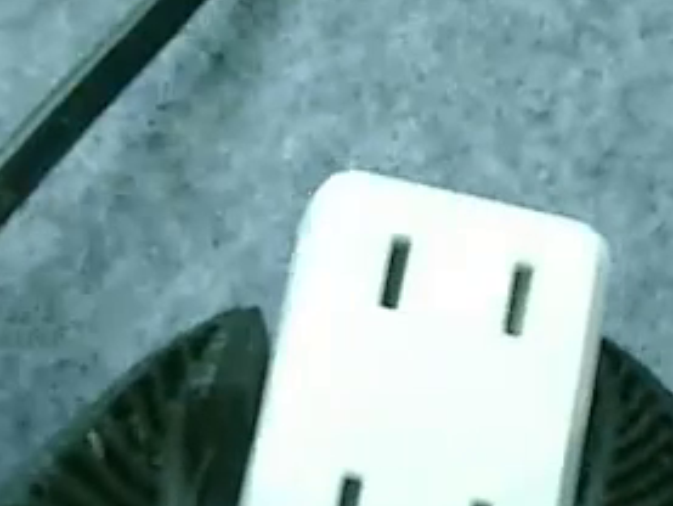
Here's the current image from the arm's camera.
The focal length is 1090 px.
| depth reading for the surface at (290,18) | 0.153 m |
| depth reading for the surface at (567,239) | 0.111 m |
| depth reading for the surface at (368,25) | 0.154 m |
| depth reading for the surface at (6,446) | 0.144 m |
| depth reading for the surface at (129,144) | 0.149 m |
